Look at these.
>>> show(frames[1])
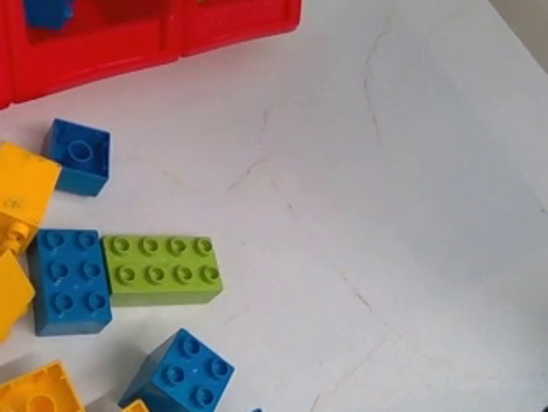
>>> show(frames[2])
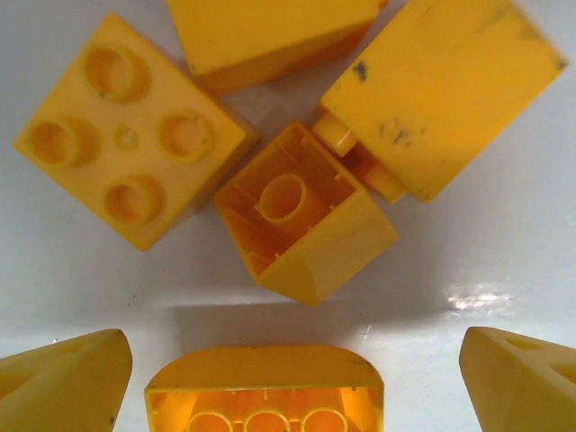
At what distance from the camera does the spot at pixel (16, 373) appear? Its depth is about 7.2 cm.
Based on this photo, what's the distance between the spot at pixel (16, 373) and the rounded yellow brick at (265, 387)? About 5.6 cm, straight-line.
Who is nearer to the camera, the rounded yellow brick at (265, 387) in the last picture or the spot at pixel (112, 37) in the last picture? Going with the spot at pixel (112, 37) in the last picture.
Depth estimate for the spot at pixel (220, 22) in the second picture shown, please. 6.8 cm from the camera.
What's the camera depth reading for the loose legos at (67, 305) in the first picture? The loose legos at (67, 305) in the first picture sits about 30.5 cm away.
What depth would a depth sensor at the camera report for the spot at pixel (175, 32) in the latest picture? Roughly 9.7 cm.
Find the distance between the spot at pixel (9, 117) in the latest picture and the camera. It's about 10.2 cm away.
